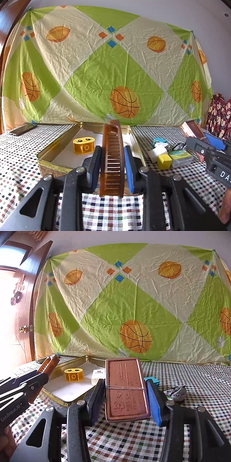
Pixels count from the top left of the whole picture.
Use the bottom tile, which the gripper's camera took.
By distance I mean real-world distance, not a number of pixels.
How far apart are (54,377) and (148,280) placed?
1.909ft

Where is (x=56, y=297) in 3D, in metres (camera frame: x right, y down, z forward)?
(-0.405, -0.330, 0.603)

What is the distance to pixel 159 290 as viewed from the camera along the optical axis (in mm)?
451

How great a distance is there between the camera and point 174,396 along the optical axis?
0.199 metres

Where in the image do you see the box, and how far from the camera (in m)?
(70,392), 0.256 m

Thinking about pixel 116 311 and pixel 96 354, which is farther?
pixel 96 354

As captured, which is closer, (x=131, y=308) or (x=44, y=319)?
(x=131, y=308)

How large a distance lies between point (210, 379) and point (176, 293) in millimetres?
422

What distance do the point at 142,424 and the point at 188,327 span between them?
0.476 m

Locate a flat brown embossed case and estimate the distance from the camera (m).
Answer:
(126,387), 0.105 m

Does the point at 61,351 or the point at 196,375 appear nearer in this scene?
the point at 196,375

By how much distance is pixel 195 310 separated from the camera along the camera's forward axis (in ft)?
1.356

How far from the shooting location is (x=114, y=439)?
0.418 feet

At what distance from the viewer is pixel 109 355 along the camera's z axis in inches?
23.42

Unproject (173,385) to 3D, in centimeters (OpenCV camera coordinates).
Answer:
(18.2, 12.1, 29.3)

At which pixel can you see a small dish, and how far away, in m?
[177,393], 0.198 m

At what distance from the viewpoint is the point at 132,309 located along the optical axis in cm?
49.7

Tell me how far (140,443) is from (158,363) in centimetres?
44.8

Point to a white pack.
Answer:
(98, 375)

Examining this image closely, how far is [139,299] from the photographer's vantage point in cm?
48.2

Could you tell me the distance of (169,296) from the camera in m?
0.442

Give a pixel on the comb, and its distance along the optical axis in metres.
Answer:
(48, 364), 0.162 metres
